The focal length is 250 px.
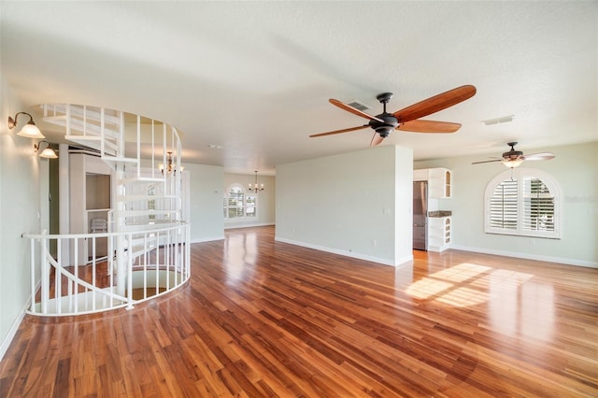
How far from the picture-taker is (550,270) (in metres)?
4.80

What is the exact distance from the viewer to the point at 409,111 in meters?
2.17

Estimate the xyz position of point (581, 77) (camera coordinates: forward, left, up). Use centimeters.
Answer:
(222, -253, 109)

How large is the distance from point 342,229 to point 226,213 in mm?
6773

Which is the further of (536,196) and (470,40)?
(536,196)

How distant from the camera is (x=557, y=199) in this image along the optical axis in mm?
5375

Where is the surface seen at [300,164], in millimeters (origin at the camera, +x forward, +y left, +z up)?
(7336, -42, 1012)

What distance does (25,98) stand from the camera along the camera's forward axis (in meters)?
2.69

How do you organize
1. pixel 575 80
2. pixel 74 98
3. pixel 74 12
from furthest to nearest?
pixel 74 98 → pixel 575 80 → pixel 74 12

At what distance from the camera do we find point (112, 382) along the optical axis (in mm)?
1862

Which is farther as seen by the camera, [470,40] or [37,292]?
[37,292]

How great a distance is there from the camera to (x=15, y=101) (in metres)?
2.59

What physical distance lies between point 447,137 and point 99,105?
17.1ft

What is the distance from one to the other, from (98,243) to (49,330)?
150 inches

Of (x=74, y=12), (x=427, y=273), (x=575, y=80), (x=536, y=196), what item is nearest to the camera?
(x=74, y=12)

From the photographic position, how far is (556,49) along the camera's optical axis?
182 cm

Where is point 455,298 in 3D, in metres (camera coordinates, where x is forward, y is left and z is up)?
(3.49, -2.21, -1.41)

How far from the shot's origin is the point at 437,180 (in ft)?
21.7

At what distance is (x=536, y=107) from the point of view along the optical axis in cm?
300

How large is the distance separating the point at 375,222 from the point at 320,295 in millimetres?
2555

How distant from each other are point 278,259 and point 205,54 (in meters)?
4.52

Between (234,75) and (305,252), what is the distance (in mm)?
4906

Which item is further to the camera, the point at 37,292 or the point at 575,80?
the point at 37,292
